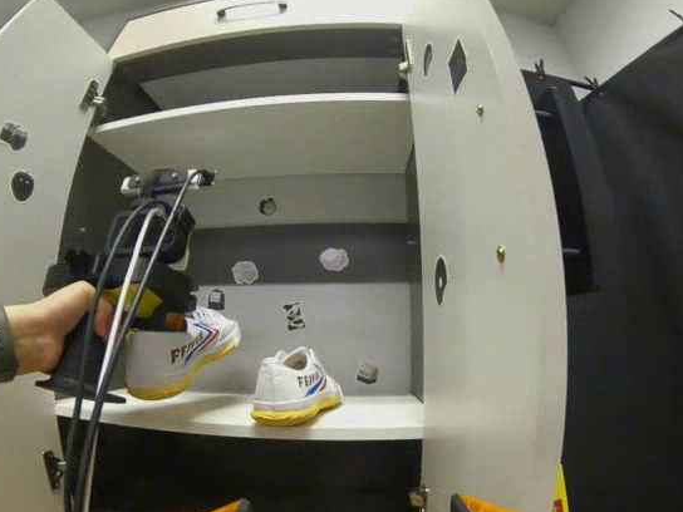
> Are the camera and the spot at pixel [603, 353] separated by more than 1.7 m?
No.
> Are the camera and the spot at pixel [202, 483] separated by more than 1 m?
No.
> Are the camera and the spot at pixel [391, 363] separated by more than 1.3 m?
No.
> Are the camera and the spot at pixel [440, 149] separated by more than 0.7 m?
No.
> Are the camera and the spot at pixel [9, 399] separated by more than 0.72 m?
No.
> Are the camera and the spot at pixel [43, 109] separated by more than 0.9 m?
No.
